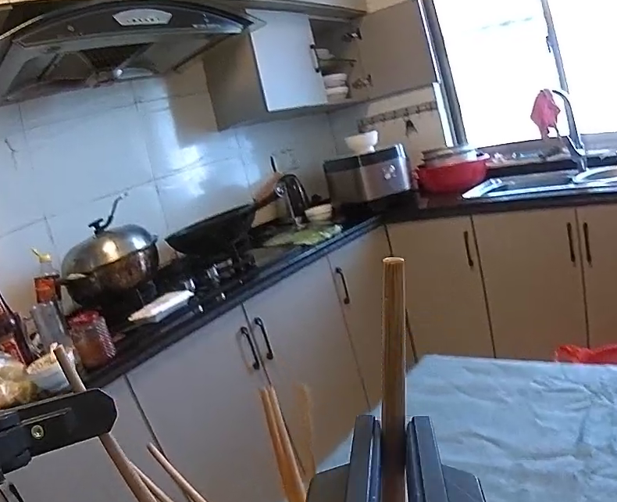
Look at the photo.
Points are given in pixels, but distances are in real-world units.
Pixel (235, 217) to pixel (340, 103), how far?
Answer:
about 3.2 ft
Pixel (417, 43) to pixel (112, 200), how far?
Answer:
about 4.9 ft
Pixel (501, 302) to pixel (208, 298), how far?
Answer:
about 3.3 ft
